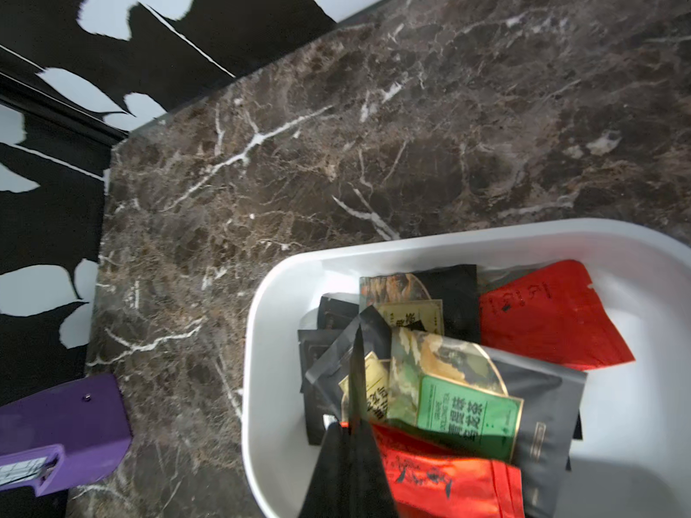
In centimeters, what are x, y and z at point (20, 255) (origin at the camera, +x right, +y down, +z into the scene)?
(-47.7, -0.5, 42.4)

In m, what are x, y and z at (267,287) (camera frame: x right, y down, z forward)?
(-0.056, 0.019, 0.209)

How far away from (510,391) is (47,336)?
2.039 ft

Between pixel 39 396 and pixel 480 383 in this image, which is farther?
pixel 39 396

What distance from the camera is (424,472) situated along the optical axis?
15.5 cm

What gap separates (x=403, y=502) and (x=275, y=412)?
4.06 inches

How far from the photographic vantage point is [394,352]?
6.92 inches

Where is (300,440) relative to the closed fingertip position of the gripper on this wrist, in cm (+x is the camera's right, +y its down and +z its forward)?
(-3.6, 8.1, 13.3)

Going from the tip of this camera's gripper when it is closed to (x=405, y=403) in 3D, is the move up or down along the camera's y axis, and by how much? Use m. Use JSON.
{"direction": "down", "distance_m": 0.027}

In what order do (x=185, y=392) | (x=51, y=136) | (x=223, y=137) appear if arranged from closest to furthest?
(x=185, y=392)
(x=223, y=137)
(x=51, y=136)

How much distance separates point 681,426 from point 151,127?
0.608 meters

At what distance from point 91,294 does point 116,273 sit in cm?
10.7

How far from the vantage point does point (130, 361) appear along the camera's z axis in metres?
0.392

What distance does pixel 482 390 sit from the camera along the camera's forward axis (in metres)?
0.150

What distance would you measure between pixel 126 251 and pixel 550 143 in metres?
0.529

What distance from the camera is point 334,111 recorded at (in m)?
0.284

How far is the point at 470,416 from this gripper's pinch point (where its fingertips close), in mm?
92

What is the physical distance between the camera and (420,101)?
243mm

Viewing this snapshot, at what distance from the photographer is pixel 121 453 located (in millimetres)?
363

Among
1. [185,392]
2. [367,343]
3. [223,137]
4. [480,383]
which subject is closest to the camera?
[480,383]

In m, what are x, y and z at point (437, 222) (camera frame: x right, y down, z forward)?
(0.070, -0.026, 0.222)

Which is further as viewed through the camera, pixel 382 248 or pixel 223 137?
pixel 223 137

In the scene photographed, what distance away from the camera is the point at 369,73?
271mm

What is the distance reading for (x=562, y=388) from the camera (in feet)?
0.431

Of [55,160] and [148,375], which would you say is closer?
[148,375]

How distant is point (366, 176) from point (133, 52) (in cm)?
34.4

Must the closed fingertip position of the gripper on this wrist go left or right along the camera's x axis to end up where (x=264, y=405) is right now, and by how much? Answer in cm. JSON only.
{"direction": "left", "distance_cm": 6.0}
